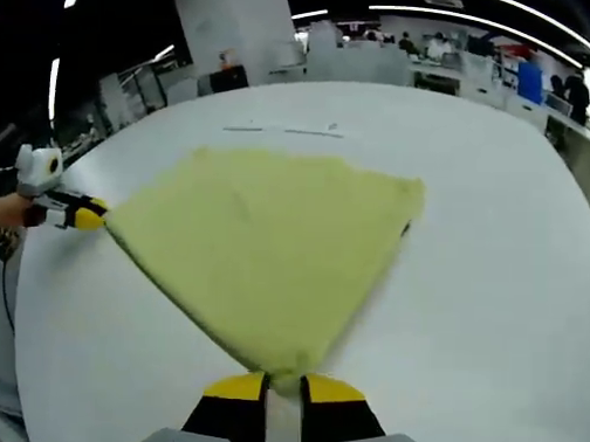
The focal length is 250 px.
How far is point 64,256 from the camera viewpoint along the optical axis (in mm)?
257

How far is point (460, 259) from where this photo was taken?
0.158 metres

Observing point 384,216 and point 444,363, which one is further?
point 384,216

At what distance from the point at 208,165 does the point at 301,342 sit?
299mm

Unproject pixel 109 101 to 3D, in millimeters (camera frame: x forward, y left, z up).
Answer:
(3982, 4044, 2965)

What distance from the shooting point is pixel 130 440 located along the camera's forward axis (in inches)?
3.14

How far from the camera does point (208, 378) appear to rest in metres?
0.116

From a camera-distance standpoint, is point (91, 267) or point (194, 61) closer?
point (91, 267)

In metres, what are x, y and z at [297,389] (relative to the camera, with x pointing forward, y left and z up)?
(0.105, -0.003, -0.085)

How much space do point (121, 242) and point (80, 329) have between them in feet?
0.395

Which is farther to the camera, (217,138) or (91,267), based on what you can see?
(217,138)

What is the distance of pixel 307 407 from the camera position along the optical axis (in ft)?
0.225

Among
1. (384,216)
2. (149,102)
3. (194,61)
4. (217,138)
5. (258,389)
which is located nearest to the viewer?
(258,389)

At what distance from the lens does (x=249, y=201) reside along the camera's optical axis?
0.241 metres

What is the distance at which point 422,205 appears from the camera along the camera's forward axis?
0.212m

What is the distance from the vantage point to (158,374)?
0.118 meters

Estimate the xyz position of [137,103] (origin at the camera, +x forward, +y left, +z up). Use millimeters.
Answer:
(4411, 3480, 2889)

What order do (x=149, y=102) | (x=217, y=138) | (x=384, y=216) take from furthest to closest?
(x=149, y=102)
(x=217, y=138)
(x=384, y=216)

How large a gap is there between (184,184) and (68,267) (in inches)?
8.28

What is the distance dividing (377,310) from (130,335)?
0.180m

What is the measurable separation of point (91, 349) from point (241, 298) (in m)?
0.146

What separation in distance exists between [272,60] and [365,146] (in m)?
2.995

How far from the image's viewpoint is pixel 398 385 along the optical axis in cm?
10.0
